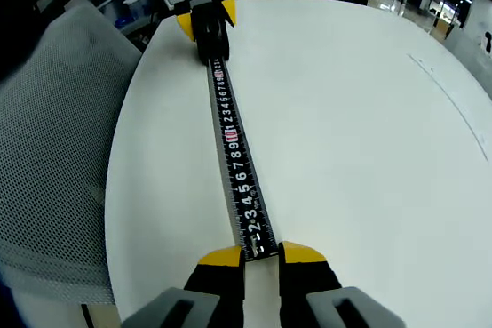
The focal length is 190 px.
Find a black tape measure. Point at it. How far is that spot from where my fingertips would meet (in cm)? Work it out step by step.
Where the fingertips would meet: pixel (268, 242), depth: about 12.5 cm
Black tape measure: pixel (247, 210), depth: about 12.7 cm
Ahead = object depth - fingertip depth = 12.7 - 12.5 = 0.2 cm
Right of the fingertips: about -1.5 cm
Down from the fingertips: about -2.5 cm
Distance = sqrt(ahead^2 + right^2 + down^2) = sqrt(0.2^2 + (-1.5)^2 + (-2.5)^2) = 2.9 cm
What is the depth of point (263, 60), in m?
0.24
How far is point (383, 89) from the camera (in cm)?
21.6
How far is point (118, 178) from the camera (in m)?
0.15
